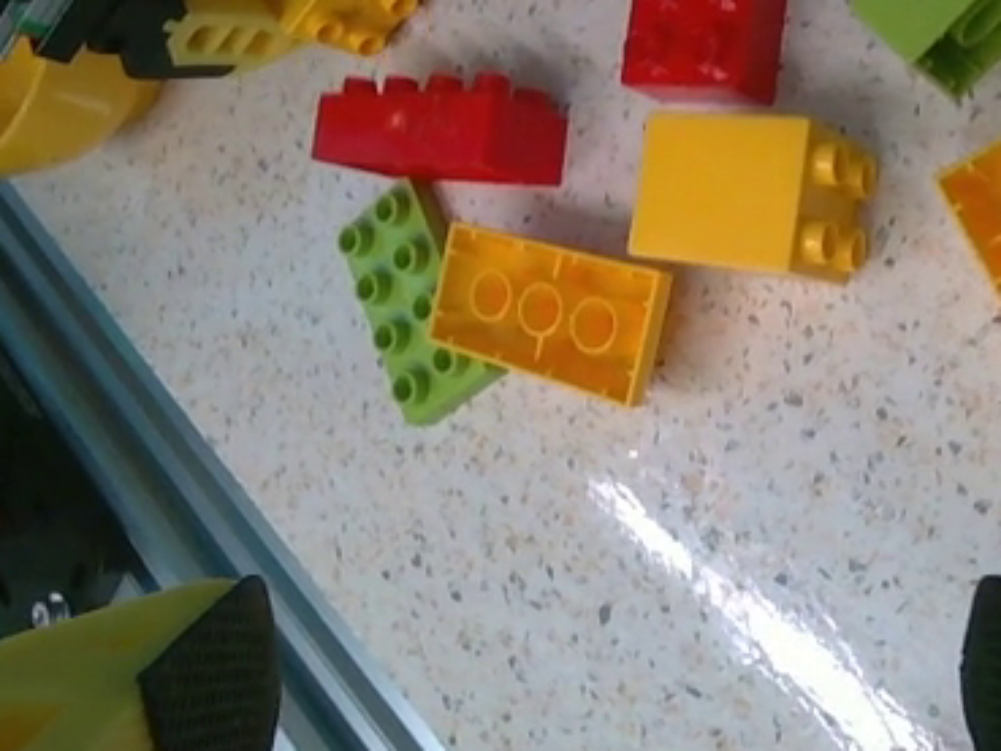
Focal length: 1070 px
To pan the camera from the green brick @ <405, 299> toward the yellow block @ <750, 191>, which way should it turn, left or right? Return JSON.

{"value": "right"}

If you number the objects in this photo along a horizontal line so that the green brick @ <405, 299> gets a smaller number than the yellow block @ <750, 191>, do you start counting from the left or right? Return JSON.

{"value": "left"}

